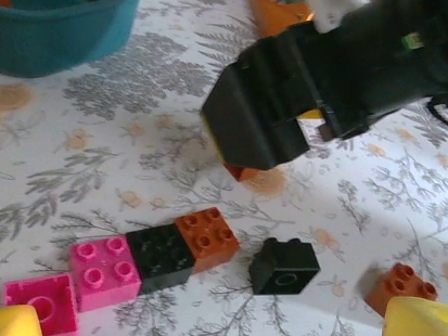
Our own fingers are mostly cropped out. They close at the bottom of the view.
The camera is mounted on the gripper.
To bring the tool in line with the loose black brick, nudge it right.
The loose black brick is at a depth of 240 mm.
